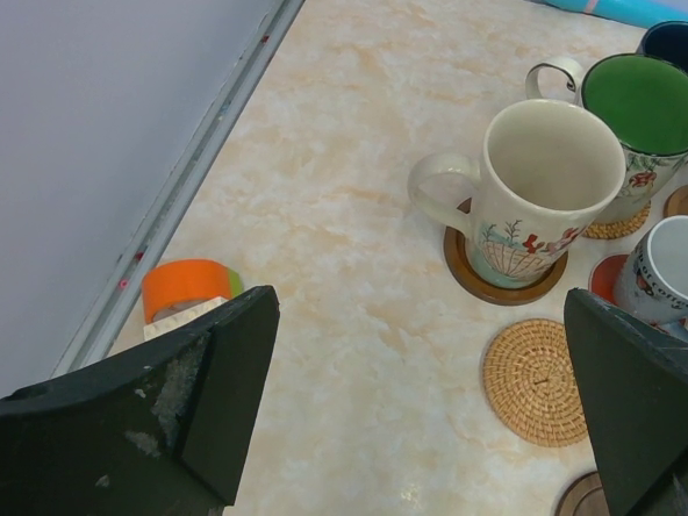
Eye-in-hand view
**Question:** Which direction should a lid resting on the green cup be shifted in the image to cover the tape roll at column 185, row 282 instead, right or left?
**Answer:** left

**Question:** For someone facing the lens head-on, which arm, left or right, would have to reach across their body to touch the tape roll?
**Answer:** left

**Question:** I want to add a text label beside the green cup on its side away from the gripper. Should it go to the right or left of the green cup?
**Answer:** right

